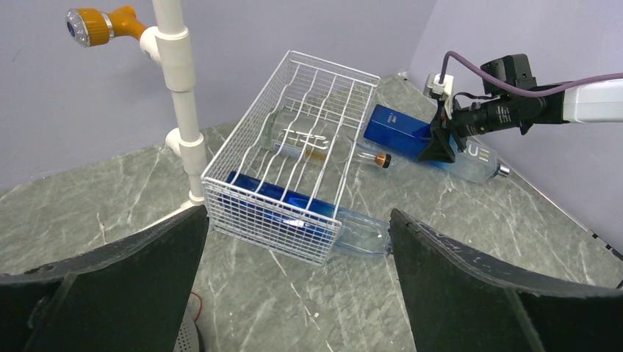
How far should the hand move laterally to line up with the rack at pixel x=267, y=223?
2.4 in to the left
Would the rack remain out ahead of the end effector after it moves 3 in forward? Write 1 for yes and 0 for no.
1
